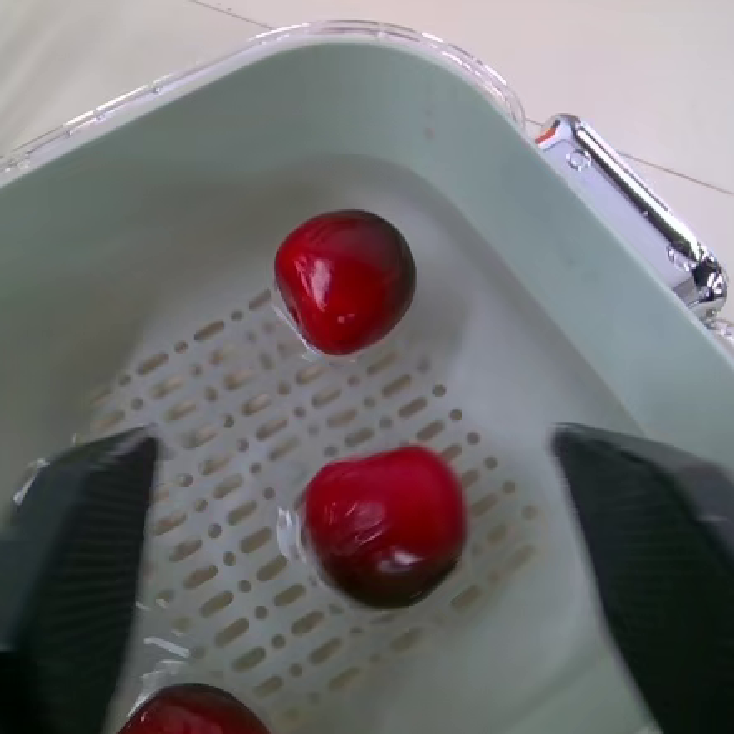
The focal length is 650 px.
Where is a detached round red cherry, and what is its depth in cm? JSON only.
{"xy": [344, 264], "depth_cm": 15.1}
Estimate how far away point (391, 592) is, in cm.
14.2
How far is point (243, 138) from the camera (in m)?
0.150
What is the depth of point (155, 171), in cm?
14.5
